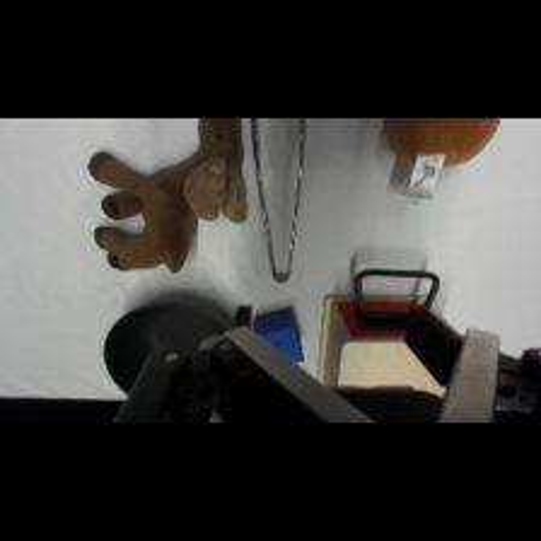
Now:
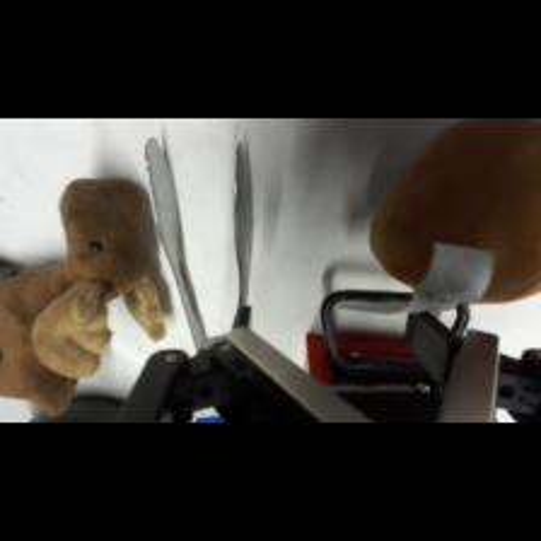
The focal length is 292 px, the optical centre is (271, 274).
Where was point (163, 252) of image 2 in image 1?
[244, 161]
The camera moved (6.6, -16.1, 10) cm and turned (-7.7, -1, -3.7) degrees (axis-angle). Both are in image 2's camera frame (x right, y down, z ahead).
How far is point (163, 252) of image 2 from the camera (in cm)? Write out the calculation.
Same point in image 1: (244, 161)
Lens distortion: small
Corrected for the turn = (244, 161) rotated by (7.7, 1, 3.7) degrees = (257, 112)
Disparity in y = 112 - 252 = -140 px
Pixels from centre = 112 - 274 = -162 px
Depth = (focal length · move down - pixels from centre · move ahead) / disparity = (292 · (-16.1) - (-162) · 10) / (-140) = (-4701.2 - (-1620)) / (-140) = -3081.2 / (-140) = 22.0 cm
